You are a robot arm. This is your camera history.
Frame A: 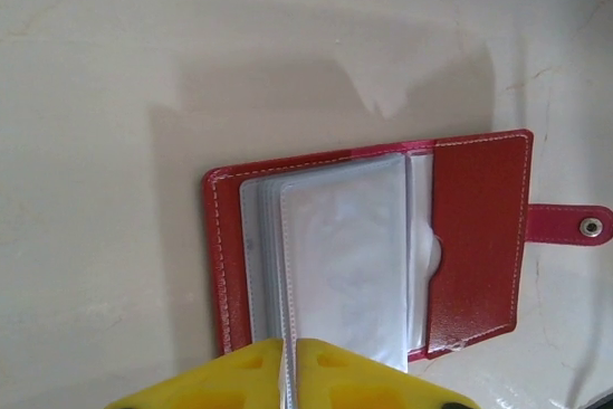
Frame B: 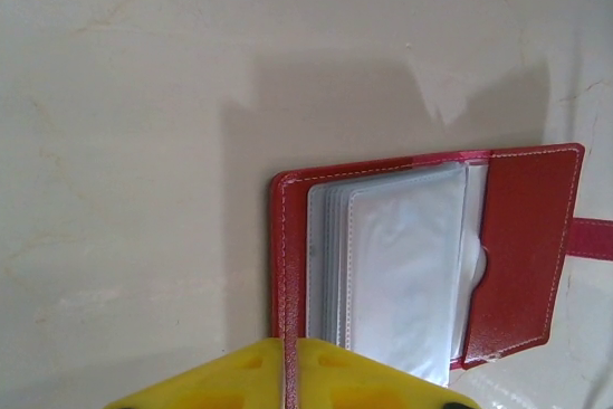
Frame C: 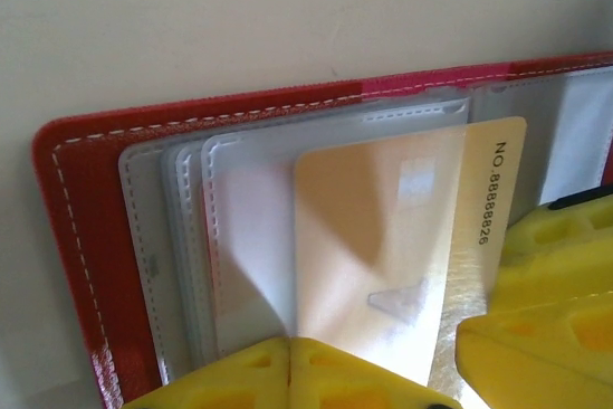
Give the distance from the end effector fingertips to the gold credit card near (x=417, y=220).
4.1 cm

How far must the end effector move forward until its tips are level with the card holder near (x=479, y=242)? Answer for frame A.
10.4 cm

